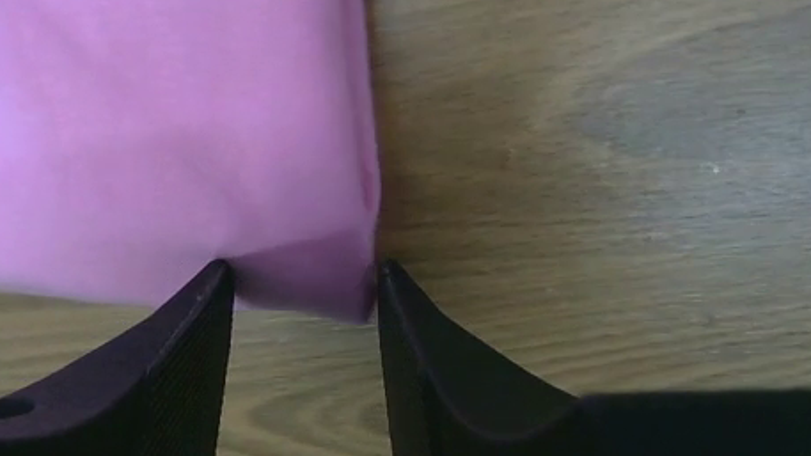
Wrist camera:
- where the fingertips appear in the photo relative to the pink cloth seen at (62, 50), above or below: below
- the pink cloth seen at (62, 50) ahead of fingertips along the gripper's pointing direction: 3.8 cm
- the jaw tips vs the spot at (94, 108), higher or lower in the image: lower
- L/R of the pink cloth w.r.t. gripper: left
